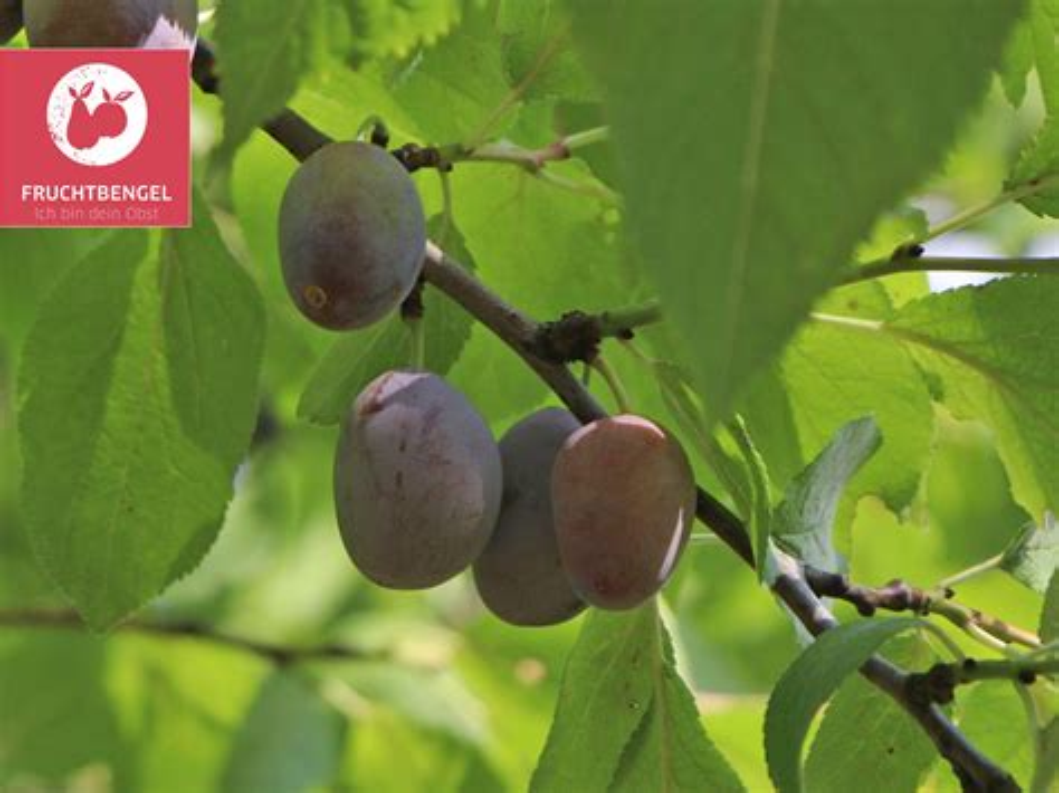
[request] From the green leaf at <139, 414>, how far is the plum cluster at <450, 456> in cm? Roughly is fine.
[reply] roughly 8 cm
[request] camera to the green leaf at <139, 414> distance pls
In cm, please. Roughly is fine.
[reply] roughly 56 cm
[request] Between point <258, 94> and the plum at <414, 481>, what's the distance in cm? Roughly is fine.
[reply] roughly 11 cm
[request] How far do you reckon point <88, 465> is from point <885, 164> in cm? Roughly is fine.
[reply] roughly 23 cm
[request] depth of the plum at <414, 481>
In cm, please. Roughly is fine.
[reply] roughly 51 cm
